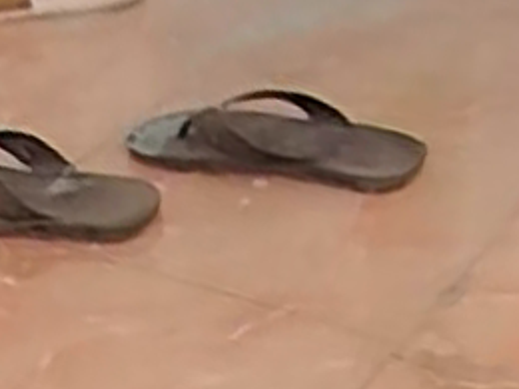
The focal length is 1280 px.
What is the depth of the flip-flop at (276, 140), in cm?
113.5
